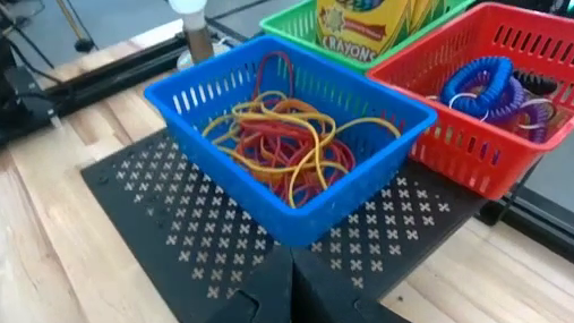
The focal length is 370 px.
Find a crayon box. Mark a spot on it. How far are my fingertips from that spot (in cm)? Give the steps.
Where the fingertips would meet: pixel (296, 260), depth ≈ 10.9 cm
Crayon box: pixel (365, 17), depth ≈ 27.9 cm
Ahead = object depth − fingertip depth = 27.9 − 10.9 = 17.0 cm
Right of the fingertips ≈ 6.9 cm
Down from the fingertips ≈ -15.6 cm
Total distance = √(ahead² + right² + down²) = √(17.0² + 6.9² + (-15.6)²) = 24.1 cm
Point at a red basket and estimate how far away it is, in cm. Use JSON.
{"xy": [560, 48], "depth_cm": 26.5}
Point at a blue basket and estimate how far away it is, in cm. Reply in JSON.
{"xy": [198, 93], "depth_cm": 26.9}
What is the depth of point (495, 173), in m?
0.208
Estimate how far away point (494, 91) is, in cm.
23.1
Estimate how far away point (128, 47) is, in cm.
73.0
